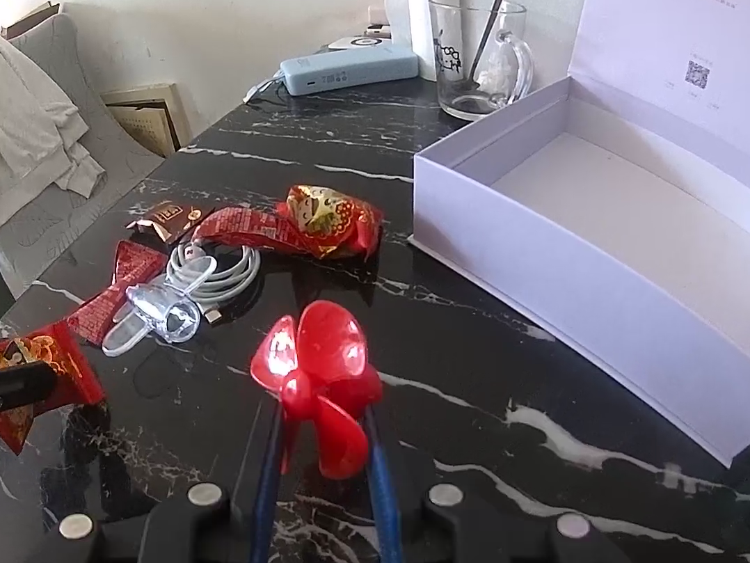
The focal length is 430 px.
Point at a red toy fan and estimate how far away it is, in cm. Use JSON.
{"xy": [314, 366], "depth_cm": 12.0}
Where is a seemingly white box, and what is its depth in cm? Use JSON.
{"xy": [623, 206], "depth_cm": 24.7}
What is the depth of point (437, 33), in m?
0.308
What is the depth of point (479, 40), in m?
0.285
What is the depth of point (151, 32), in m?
0.762
